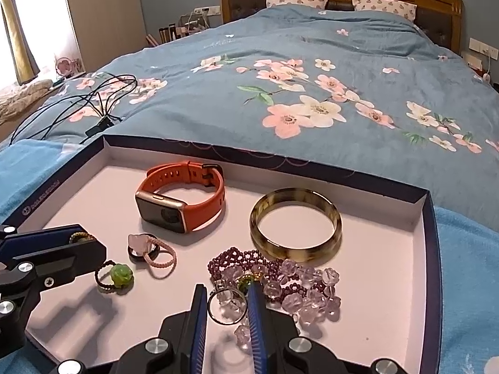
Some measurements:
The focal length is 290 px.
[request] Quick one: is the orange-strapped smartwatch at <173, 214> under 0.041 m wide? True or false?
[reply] false
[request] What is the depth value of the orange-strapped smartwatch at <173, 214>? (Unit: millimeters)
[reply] about 187 mm
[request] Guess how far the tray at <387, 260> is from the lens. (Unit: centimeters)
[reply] about 16 cm
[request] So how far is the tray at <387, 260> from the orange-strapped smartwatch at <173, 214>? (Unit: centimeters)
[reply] about 14 cm
